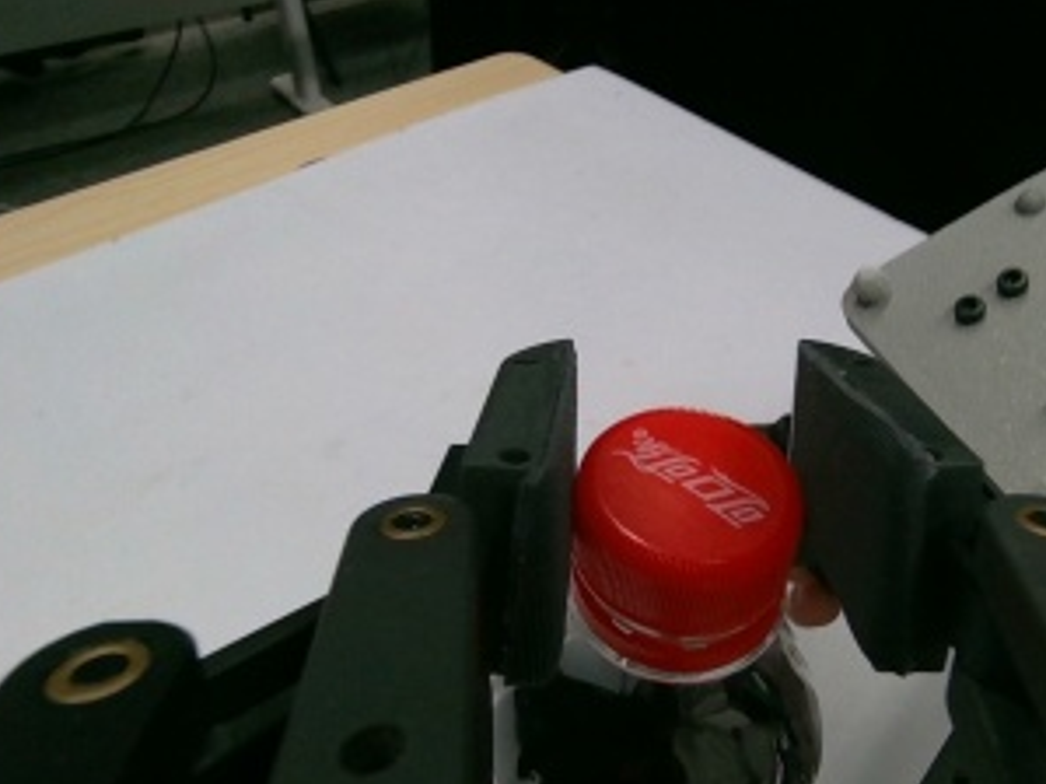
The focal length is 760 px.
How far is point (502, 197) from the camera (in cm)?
50.3
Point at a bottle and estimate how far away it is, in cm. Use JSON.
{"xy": [666, 733], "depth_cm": 12.4}
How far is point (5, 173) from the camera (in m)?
1.421
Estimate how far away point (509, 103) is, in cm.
59.0
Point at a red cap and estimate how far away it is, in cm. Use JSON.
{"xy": [687, 481], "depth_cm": 9.5}
